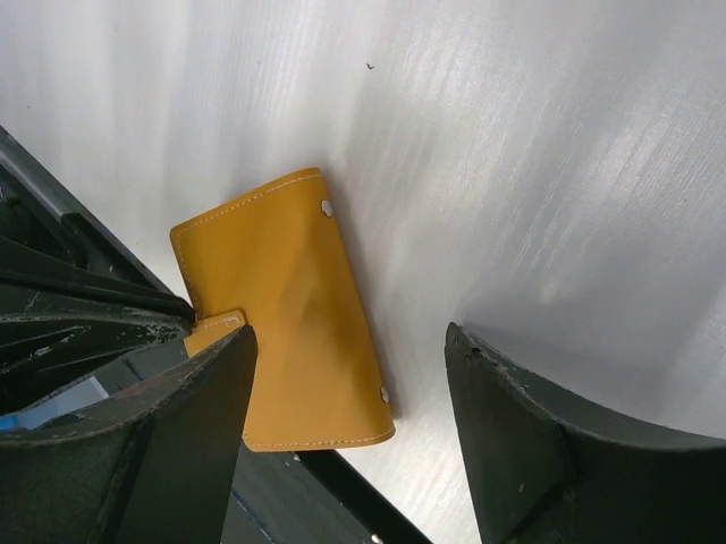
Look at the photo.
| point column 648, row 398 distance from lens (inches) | 4.6 |
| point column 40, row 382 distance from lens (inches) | 7.0 |
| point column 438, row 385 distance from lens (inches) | 6.3 |
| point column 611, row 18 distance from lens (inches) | 4.1 |
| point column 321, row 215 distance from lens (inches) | 6.4 |
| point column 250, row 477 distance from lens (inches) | 9.8 |
